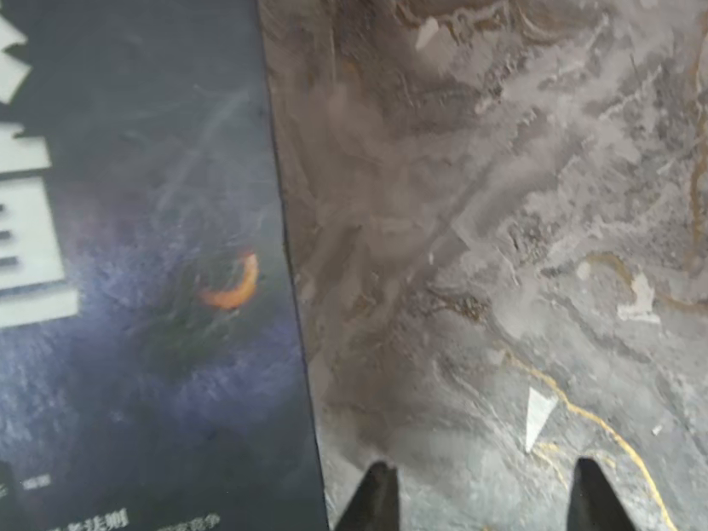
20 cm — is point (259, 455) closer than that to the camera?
Yes.
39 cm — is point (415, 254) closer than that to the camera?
Yes.
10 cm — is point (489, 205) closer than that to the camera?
No.
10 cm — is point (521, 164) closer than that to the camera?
No.
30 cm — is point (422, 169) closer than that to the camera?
Yes.
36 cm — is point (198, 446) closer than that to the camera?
Yes.
